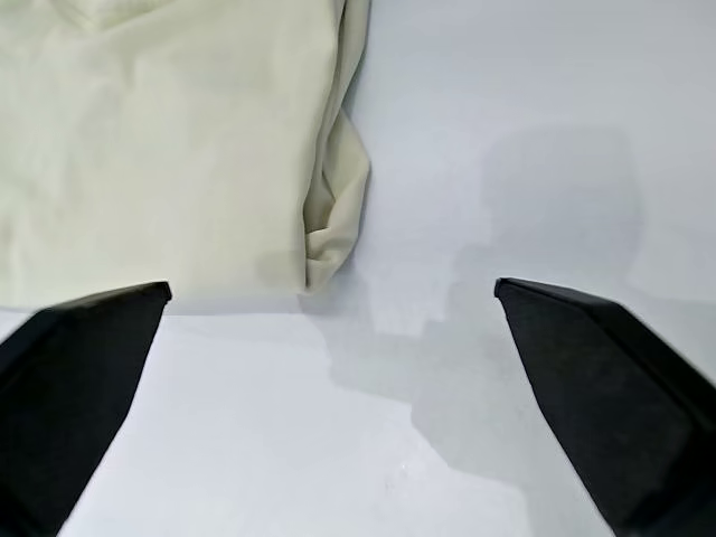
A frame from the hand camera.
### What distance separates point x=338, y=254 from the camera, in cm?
16 centimetres

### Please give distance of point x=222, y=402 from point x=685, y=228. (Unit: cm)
22 centimetres

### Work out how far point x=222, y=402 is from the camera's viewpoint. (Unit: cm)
18 centimetres

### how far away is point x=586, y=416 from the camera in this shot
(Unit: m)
0.07 metres

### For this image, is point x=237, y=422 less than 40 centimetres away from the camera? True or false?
True

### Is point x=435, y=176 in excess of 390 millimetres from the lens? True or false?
False

